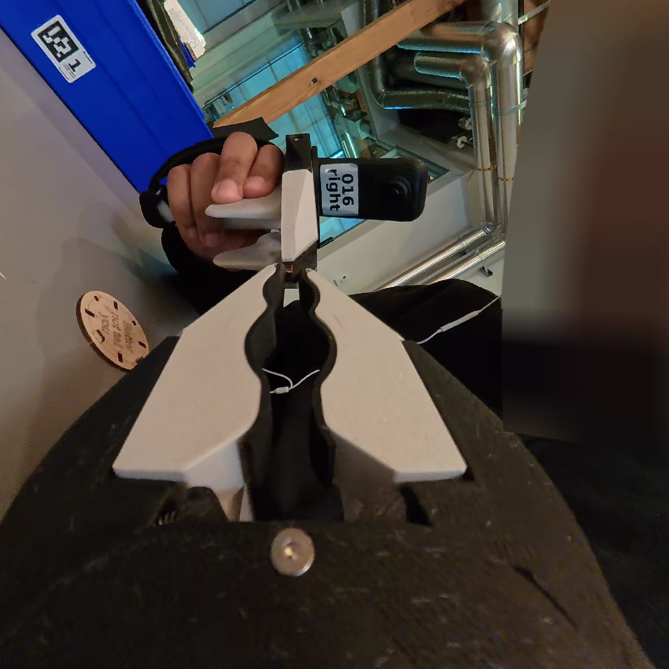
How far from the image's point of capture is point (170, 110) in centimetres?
32.4

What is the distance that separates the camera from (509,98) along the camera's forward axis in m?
2.334

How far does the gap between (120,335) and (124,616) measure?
18.8 centimetres

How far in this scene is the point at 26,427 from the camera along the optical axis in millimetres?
123

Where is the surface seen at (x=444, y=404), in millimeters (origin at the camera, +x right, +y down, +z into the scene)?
(23, 14, 82)

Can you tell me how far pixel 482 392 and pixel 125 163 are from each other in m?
0.407

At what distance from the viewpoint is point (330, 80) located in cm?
250.9

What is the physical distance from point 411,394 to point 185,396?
4.9 cm

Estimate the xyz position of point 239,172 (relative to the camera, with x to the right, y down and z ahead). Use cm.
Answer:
(-5.5, -9.4, 19.6)

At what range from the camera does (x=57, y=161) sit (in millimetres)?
236

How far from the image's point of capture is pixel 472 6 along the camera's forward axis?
268.8cm

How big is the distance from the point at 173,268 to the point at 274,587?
1.175ft

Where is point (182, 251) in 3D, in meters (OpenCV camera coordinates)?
(-0.131, -0.073, 0.296)

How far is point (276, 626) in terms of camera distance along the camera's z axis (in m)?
0.046

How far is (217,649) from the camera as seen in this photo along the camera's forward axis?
0.144ft

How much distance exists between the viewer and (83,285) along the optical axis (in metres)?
0.196
